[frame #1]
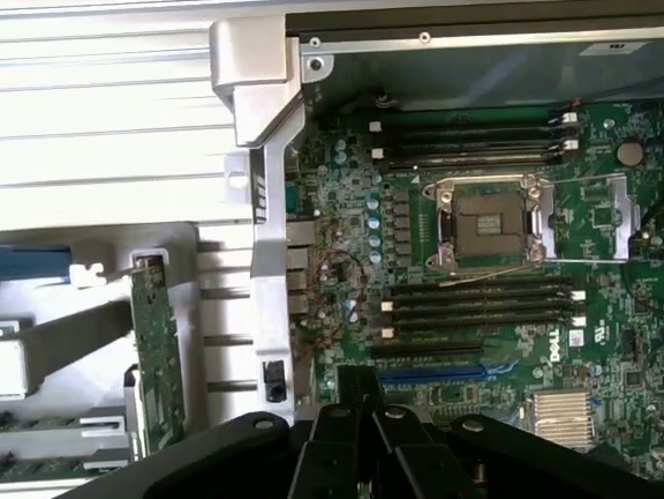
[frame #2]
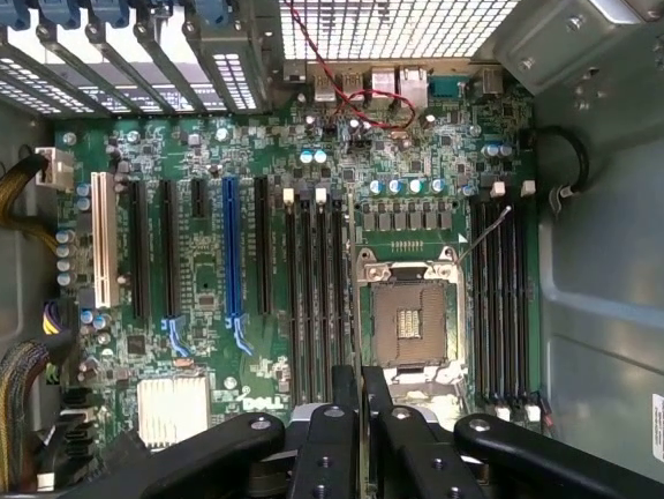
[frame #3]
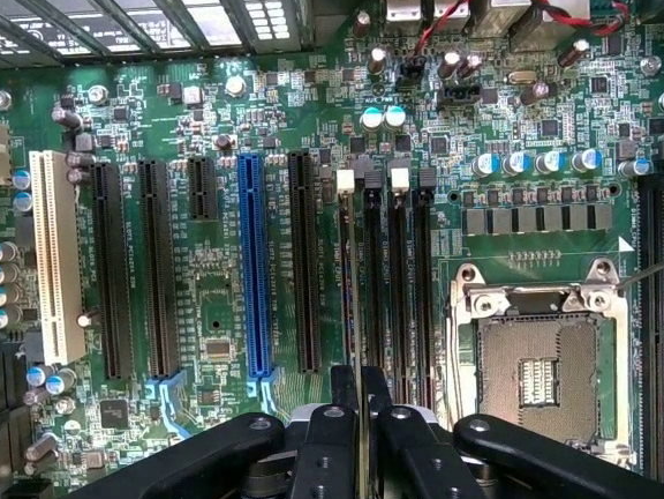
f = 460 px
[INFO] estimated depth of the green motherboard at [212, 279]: 19.2 centimetres.
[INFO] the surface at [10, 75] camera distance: 18.8 centimetres.
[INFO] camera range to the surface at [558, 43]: 18.0 centimetres.
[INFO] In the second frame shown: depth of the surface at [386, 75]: 27.8 centimetres.
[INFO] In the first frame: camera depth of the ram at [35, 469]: 36.8 centimetres.
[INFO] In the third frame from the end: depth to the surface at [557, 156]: 35.5 centimetres.
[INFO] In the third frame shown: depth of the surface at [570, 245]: 19.0 centimetres.
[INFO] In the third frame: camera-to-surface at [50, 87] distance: 18.8 centimetres.
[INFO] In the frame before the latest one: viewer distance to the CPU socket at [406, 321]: 30.6 centimetres.
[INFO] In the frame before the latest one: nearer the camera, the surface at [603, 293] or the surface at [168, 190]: The surface at [603, 293].
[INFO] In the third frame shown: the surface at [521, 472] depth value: 9.3 centimetres.
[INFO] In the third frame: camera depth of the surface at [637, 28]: 18.7 centimetres.
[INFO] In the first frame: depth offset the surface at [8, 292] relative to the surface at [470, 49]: 14.8 centimetres.
